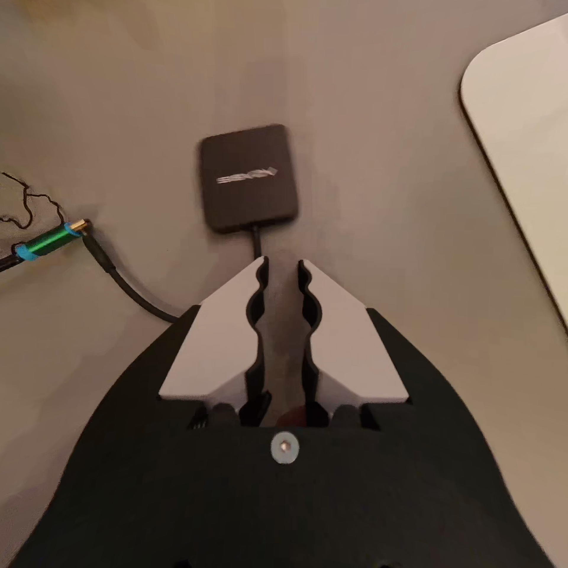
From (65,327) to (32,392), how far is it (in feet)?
0.165

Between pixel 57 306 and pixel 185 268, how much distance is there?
3.79 inches

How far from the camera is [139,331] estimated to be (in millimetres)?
162

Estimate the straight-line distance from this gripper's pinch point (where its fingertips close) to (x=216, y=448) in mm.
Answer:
115

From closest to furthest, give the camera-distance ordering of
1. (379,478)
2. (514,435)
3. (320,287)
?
(379,478) → (320,287) → (514,435)

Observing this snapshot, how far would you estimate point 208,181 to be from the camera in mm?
158

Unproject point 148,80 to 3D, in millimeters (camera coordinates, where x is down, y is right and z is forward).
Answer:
(-147, -98, 172)

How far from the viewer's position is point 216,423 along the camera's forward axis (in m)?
0.056

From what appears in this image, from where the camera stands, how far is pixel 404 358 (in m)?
0.074

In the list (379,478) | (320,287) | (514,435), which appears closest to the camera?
(379,478)

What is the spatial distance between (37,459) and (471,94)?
372mm

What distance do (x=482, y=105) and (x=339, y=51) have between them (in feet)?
0.323

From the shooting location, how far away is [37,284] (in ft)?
0.558

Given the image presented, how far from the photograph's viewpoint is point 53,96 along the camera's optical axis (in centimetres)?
17.8

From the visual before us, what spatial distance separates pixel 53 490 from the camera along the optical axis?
0.160 m

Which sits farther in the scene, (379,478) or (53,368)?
(53,368)

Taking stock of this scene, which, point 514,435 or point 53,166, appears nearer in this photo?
point 514,435

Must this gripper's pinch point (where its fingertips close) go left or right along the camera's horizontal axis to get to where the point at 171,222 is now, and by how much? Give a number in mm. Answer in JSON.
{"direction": "left", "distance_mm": 79}

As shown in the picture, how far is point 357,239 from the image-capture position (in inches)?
6.07

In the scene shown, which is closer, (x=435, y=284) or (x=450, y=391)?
(x=450, y=391)

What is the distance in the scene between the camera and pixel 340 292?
0.338ft

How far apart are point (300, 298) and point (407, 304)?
2.65 inches

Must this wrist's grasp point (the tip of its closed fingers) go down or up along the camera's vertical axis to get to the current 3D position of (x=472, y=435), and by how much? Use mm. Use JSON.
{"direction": "down", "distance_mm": 50}

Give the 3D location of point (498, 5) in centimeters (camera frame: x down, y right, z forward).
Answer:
(-18.1, 13.9, 15.4)

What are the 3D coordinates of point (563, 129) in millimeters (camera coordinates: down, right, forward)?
(-93, 169, 144)

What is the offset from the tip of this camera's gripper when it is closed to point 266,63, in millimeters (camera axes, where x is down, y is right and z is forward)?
(-139, -13, 13)

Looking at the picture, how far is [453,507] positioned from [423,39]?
240 millimetres
